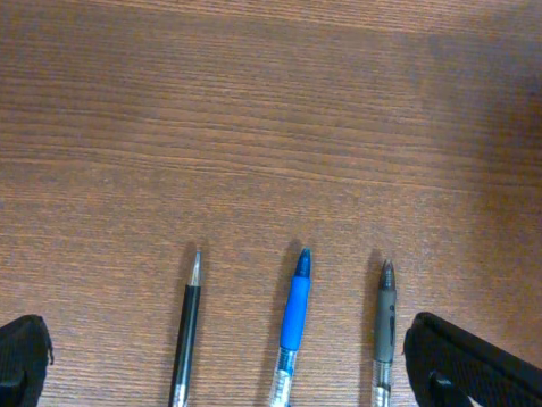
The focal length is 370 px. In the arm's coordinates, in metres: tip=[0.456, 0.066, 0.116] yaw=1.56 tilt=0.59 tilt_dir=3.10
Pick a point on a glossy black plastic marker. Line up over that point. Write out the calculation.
Glossy black plastic marker: at (189, 320)
Going straight down, the gripper lands at: (226, 288)
Offset right in the image ≈ -0.022 m
Offset up in the image ≈ -0.017 m
Image right, in the arm's axes = (cos(yaw), sin(yaw)) = (cos(1.56), sin(1.56)) = (0.011, 1.000)
Image up, in the arm's axes = (-sin(yaw), cos(yaw)) = (-1.000, 0.011)
Move = offset right · image right + offset up · image up = -0.022 · (0.011, 1.000) + (-0.017) · (-1.000, 0.011) = (0.017, -0.022) m
Goal = tip + move = (0.456, 0.066) + (0.017, -0.022) = (0.473, 0.044) m
Length of the move = √(0.017² + (-0.022)²) = 0.028 m
Lined up before moving (within 0.02 m)? 0.028 ≥ 0.02, so no
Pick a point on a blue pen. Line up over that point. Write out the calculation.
Blue pen: at (294, 315)
Going straight down, the gripper lands at: (226, 288)
Offset right in the image ≈ 0.038 m
Offset up in the image ≈ -0.014 m
Image right, in the arm's axes = (cos(yaw), sin(yaw)) = (cos(1.56), sin(1.56)) = (0.011, 1.000)
Image up, in the arm's axes = (-sin(yaw), cos(yaw)) = (-1.000, 0.011)
Move = offset right · image right + offset up · image up = 0.038 · (0.011, 1.000) + (-0.014) · (-1.000, 0.011) = (0.014, 0.038) m
Goal = tip + move = (0.456, 0.066) + (0.014, 0.038) = (0.470, 0.104) m
Length of the move = √(0.014² + 0.038²) = 0.040 m
Lined up before moving (within 0.02 m)? 0.040 ≥ 0.02, so no
